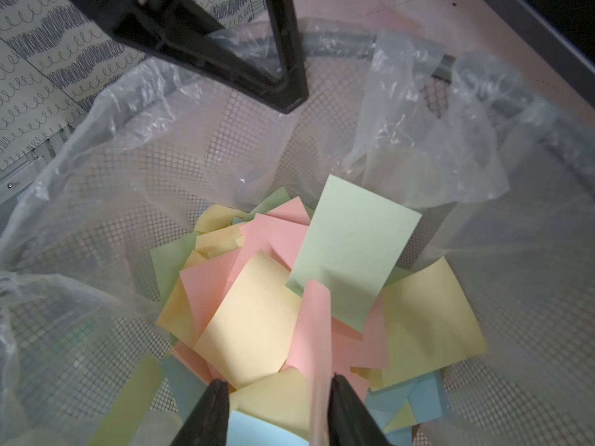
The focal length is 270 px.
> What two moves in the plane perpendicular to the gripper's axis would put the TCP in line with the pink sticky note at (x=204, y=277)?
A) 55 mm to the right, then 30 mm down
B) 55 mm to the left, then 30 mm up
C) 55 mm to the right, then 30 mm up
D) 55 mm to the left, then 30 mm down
D)
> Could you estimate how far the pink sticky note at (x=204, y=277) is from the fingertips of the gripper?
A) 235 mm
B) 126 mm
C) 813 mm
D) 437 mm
B)
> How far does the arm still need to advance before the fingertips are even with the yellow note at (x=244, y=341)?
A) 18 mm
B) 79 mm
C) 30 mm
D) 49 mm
B)
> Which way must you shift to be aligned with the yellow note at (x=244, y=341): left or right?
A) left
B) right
A)
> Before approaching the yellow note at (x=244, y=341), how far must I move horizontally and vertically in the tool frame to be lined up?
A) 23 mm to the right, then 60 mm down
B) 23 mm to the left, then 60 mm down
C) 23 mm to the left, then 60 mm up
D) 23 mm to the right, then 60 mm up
B)
